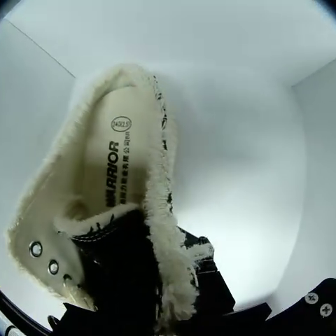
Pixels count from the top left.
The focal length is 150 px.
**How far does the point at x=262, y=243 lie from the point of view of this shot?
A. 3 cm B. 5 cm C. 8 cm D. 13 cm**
D

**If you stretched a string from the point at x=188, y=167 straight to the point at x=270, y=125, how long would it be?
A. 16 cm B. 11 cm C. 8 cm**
B

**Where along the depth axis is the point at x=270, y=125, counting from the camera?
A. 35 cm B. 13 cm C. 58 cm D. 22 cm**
B

